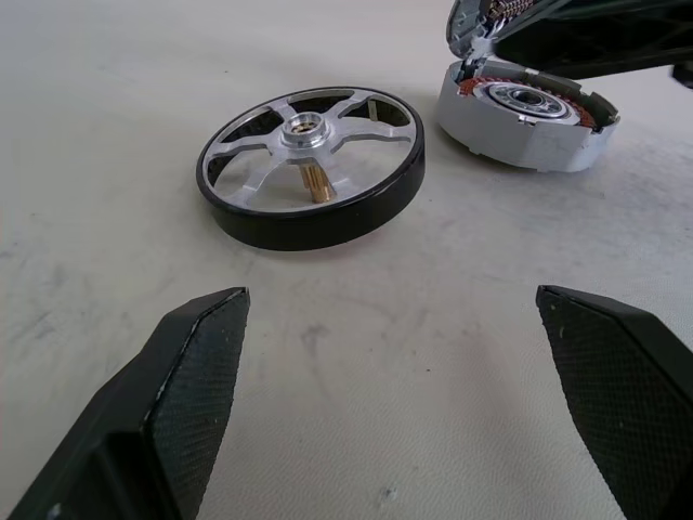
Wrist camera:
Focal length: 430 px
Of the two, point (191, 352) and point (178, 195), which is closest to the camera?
point (191, 352)
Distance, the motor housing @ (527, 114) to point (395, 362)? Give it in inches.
5.4 inches
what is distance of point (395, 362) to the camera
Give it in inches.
5.1 inches
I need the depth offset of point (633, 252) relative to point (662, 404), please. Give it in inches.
4.4 inches
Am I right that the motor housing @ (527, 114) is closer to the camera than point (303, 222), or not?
no
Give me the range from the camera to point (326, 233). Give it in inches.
5.7 inches
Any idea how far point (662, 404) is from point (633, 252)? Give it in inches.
5.3 inches
